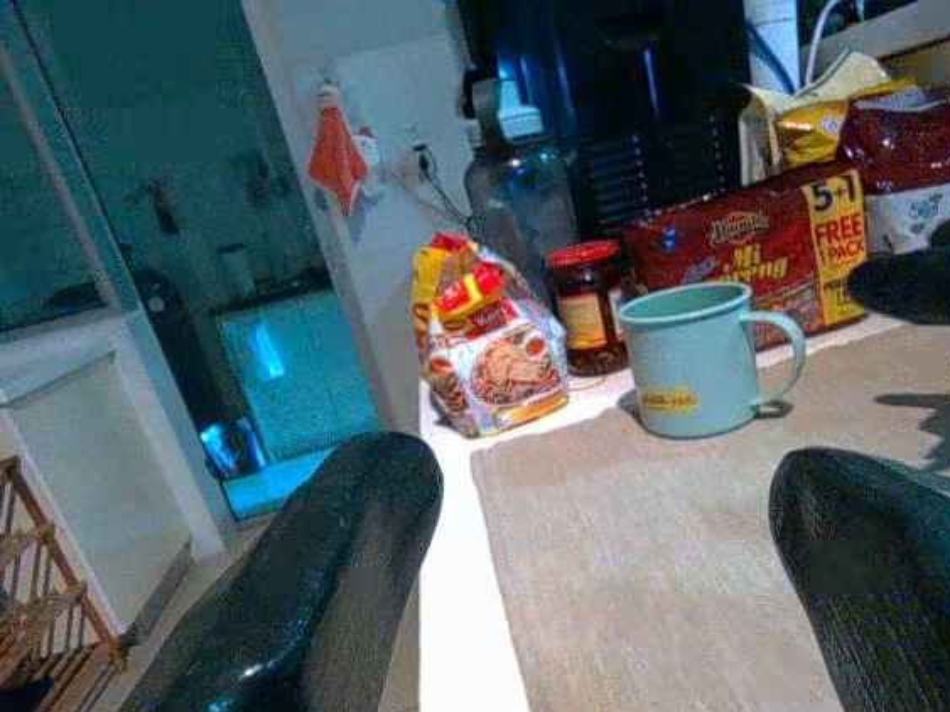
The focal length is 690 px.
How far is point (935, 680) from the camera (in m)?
0.065
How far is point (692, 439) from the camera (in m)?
0.426
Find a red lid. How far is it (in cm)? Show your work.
Position in the image: (591, 252)
Opposite edges: (547, 261), (618, 247)
Span in the image = √((618 - 547)² + (261 - 247)²) = 72 px
Physical span ≈ 6.0 cm
Distance = focal length × physical span / span in the image = 690 × 6.0 / 72 = 57.5 cm
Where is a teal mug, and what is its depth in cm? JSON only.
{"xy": [687, 333], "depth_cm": 39.9}
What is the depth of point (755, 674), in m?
0.237
